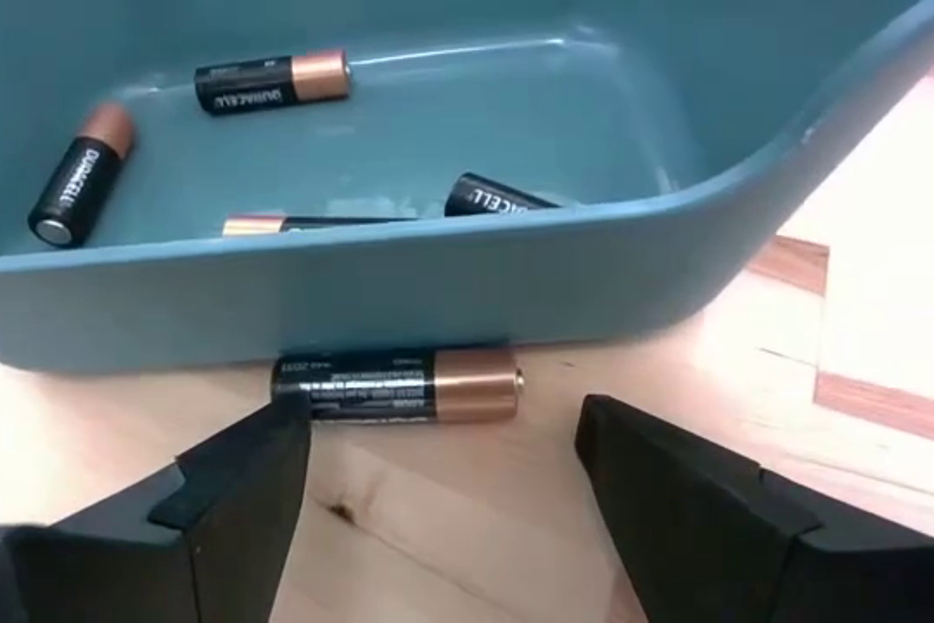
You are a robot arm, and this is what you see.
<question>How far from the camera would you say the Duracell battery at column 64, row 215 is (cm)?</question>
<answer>14.7 cm</answer>
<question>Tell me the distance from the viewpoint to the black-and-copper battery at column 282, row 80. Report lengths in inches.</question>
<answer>6.7 in</answer>
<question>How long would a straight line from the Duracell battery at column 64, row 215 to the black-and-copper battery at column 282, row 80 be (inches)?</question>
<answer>2.9 in</answer>
